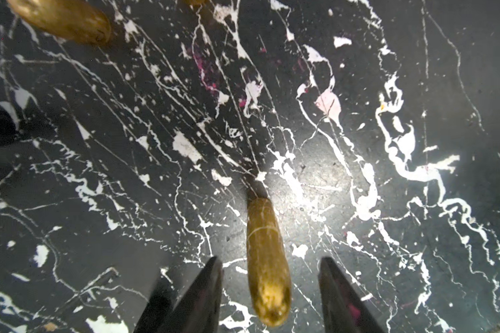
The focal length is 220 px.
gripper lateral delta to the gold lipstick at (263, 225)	0.6 centimeters left
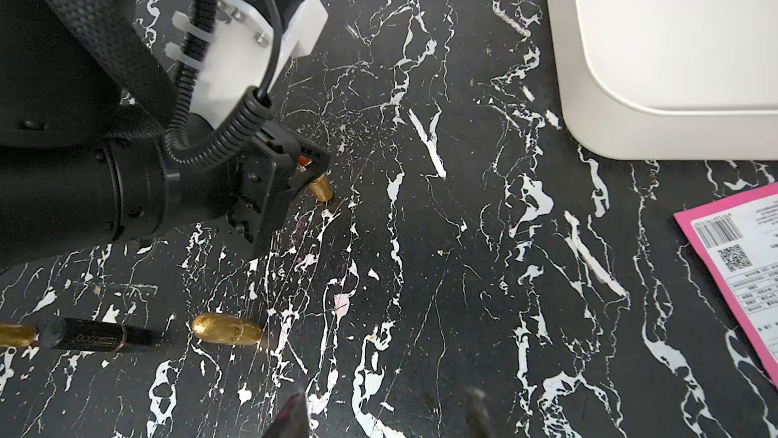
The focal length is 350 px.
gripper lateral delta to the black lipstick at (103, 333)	21.2 centimeters left
